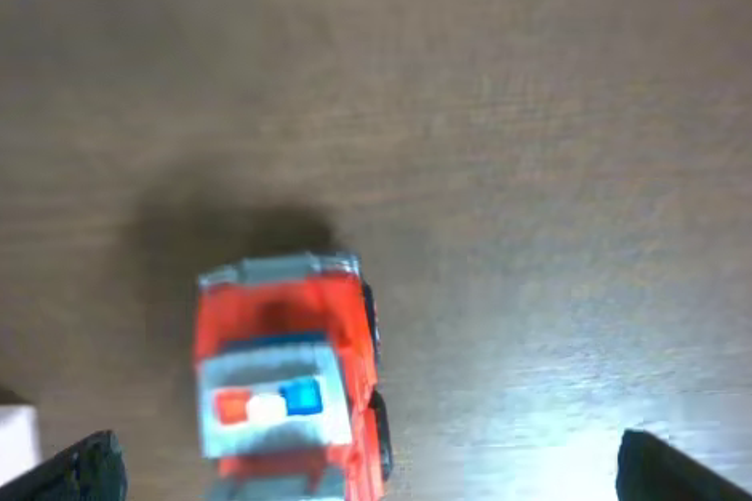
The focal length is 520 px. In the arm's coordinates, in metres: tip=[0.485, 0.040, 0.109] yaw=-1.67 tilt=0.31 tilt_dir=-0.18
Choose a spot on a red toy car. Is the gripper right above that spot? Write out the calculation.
Red toy car: at (292, 410)
Spot straight below the gripper: (353, 372)
Gap right in the image ≈ -0.016 m
Gap up in the image ≈ -0.007 m
Image right, in the arm's axes = (cos(yaw), sin(yaw)) = (cos(-1.67), sin(-1.67)) = (-0.099, -0.995)
Image up, in the arm's axes = (-sin(yaw), cos(yaw)) = (0.995, -0.099)
Move = gap right × image right + gap up × image up = -0.016 × (-0.099, -0.995) + (-0.007) × (0.995, -0.099) = (-0.005, 0.017) m
Goal = tip + move = (0.485, 0.040) + (-0.005, 0.017) = (0.480, 0.057) m
Distance to move = √((-0.005)² + 0.017²) = 0.018 m
Lined up (within 0.02 m)? 0.018 < 0.02, so yes
